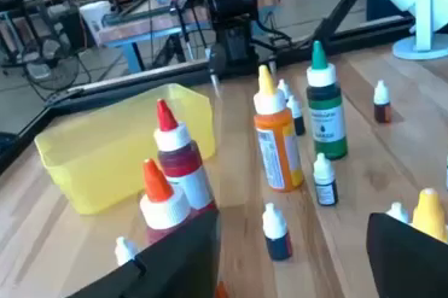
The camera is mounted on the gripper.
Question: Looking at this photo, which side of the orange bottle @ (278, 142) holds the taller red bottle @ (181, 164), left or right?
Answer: Left.

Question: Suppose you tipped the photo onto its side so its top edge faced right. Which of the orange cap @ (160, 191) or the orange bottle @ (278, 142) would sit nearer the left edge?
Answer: The orange cap.

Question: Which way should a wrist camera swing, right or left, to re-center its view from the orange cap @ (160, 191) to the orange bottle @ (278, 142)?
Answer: Right.

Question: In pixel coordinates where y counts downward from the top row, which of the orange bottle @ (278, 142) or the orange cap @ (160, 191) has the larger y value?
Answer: The orange cap.

